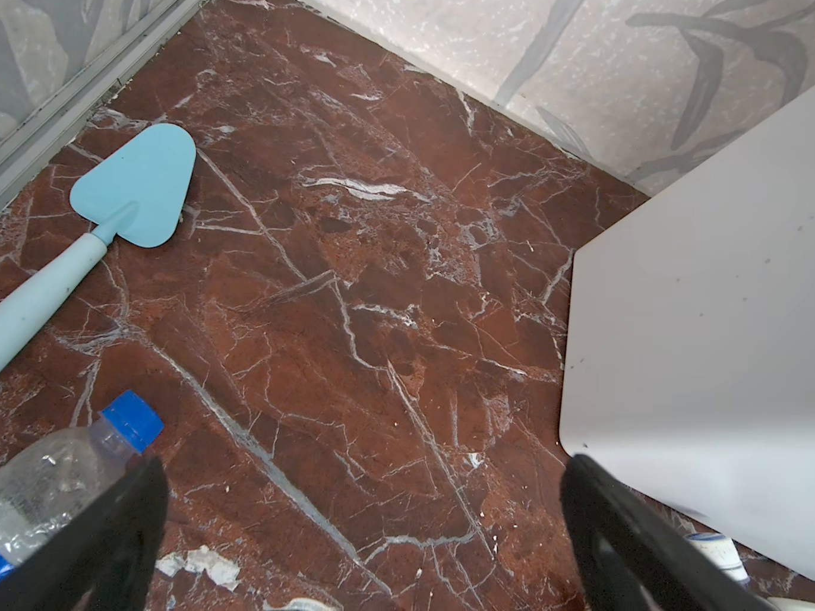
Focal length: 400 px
[request] To close the horizontal gap between the blue-capped bottle at pixel (44,491) and the gripper by moving only the blue-capped bottle at pixel (44,491), should it be shifted right or left?
[reply] right
[request] Of the two sideways gaps around the blue trowel, is the gap to the left border the larger one?
[reply] no
